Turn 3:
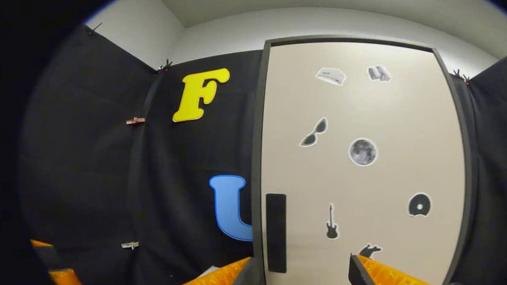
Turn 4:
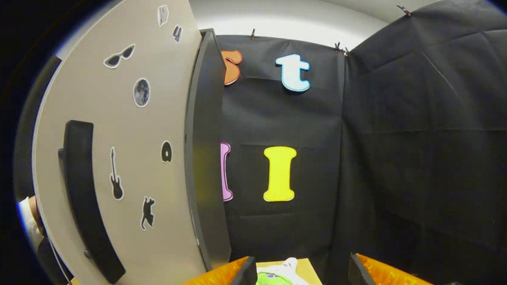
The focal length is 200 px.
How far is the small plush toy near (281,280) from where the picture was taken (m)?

0.494

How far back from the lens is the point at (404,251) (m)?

0.455

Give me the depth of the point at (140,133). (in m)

0.246

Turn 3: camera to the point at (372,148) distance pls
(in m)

0.258

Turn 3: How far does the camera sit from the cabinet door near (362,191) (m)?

0.246

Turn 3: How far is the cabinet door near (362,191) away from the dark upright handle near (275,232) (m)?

0.155

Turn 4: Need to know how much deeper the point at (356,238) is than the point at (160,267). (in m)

0.593

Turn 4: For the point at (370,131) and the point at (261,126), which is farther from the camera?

point at (261,126)

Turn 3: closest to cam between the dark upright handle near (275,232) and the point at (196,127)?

dark upright handle near (275,232)

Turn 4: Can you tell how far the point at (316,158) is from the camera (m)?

1.032

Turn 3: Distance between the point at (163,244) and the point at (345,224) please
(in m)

0.866

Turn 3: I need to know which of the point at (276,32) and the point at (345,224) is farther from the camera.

point at (276,32)

